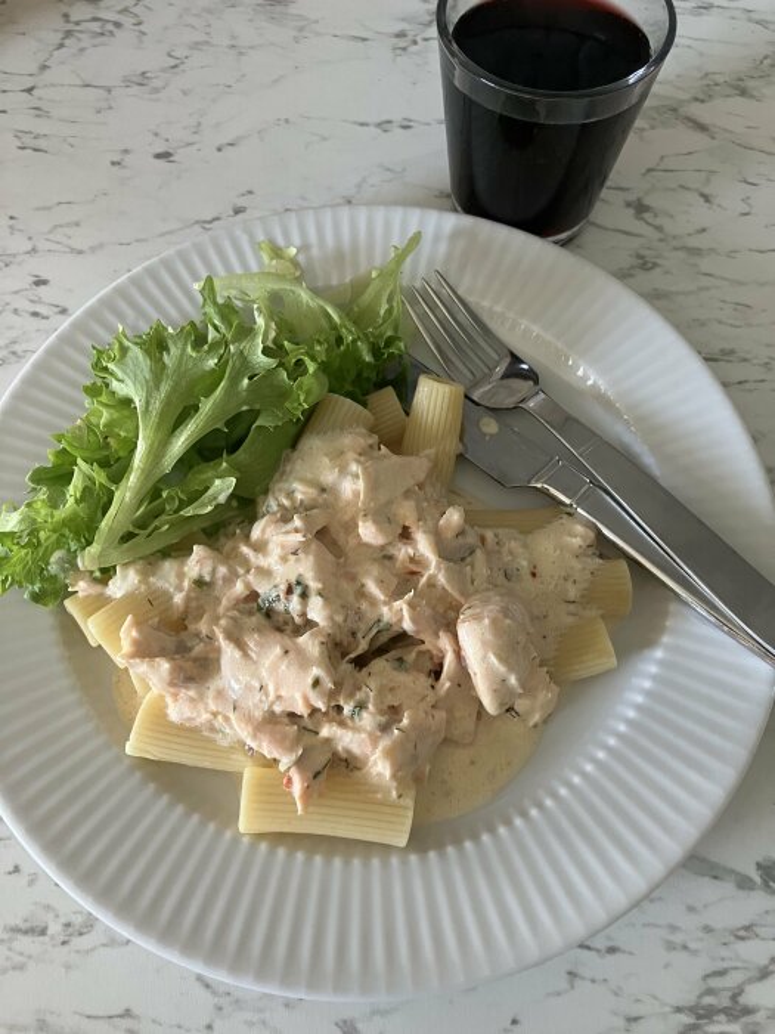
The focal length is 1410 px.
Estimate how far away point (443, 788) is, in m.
0.435
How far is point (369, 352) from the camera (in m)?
0.484
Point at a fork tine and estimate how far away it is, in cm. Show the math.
Location: (452, 331)
Edge pixels: (422, 278), (479, 377)
Size in the image = √((479 - 422)² + (377 - 278)²) = 114 px
True size ≈ 4.0 cm
Depth = focal length × true size / size in the image = 1410 × 4.0 / 114 = 49.5 cm
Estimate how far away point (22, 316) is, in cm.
54.9
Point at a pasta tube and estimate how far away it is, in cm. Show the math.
Location: (326, 810)
Edge pixels: (239, 801), (411, 819)
Size in the image = √((411 - 239)² + (819 - 801)²) = 173 px
True size ≈ 5.2 cm
Depth = focal length × true size / size in the image = 1410 × 5.2 / 173 = 42.4 cm
